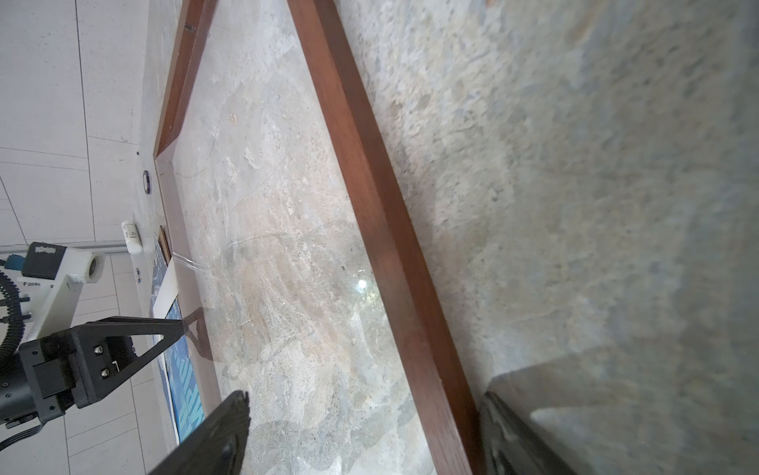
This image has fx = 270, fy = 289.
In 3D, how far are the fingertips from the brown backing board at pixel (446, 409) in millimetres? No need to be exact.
29
